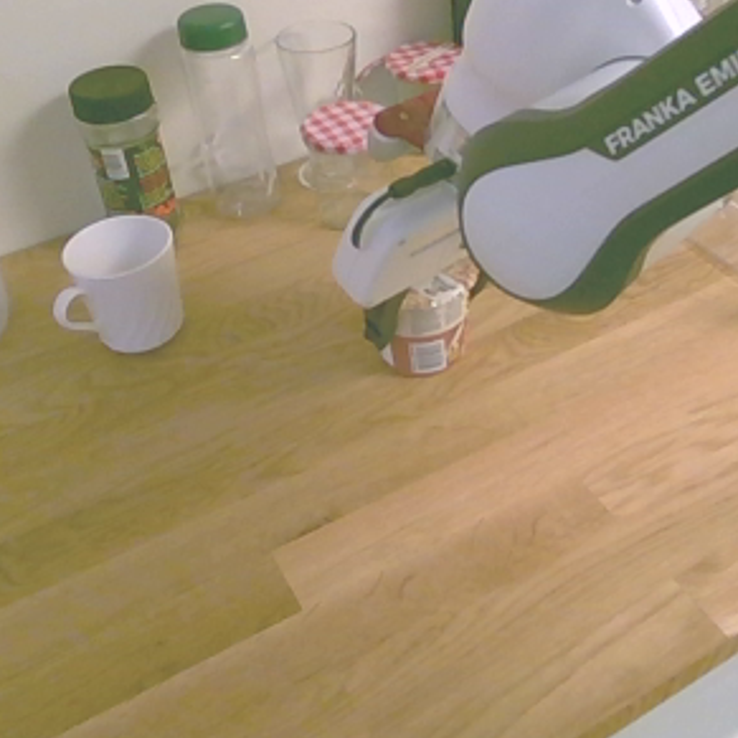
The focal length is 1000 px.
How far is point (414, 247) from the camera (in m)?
0.609
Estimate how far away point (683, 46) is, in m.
0.378
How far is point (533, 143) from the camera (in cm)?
43.3
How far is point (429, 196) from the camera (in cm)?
59.3
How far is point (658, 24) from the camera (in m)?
0.483
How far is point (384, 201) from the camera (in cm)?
56.6
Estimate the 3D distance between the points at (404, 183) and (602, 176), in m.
0.179
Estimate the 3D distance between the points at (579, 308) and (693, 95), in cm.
12.2
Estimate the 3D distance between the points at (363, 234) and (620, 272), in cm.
18.9
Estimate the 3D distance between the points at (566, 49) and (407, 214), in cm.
13.8
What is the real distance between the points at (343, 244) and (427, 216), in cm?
5.7
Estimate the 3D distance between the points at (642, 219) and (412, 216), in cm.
19.6
